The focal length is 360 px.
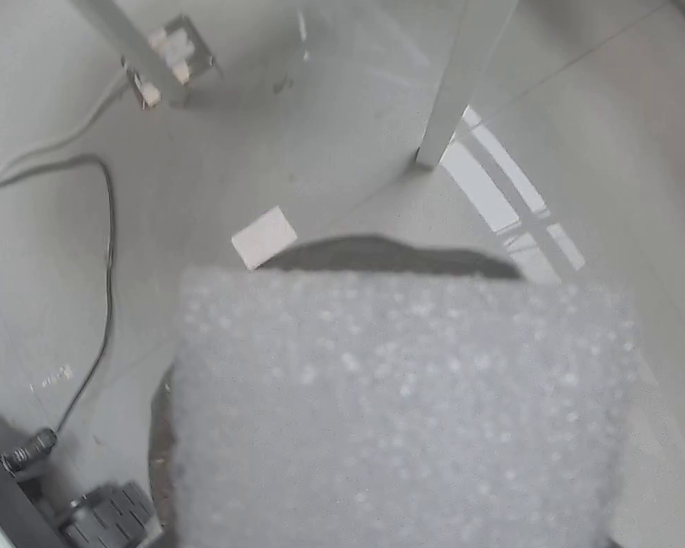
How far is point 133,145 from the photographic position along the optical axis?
42.5cm

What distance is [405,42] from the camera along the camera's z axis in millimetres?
408

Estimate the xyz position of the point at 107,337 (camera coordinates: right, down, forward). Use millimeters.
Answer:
(-297, 84, 418)

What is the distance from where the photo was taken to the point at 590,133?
0.389 m

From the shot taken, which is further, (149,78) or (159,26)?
(159,26)

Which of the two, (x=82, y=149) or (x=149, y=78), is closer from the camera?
(x=149, y=78)

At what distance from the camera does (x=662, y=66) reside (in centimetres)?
38.2

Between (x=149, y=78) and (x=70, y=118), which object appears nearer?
(x=149, y=78)

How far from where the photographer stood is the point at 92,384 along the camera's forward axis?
0.418 m

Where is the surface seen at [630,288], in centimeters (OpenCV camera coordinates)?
(36.4, 2.6, 38.0)

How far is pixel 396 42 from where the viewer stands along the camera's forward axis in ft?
1.339

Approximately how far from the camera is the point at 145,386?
0.416 m

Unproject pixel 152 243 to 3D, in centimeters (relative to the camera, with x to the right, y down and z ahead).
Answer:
(-23.3, -3.4, 41.9)

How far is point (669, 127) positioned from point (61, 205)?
885 mm

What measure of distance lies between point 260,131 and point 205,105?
0.285 feet

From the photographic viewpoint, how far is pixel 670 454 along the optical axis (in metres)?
0.366

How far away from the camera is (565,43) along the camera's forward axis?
1.292 feet

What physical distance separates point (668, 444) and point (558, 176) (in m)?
0.413

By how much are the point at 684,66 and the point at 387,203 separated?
0.566 meters

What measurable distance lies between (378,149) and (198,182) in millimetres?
221

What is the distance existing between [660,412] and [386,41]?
0.622 meters
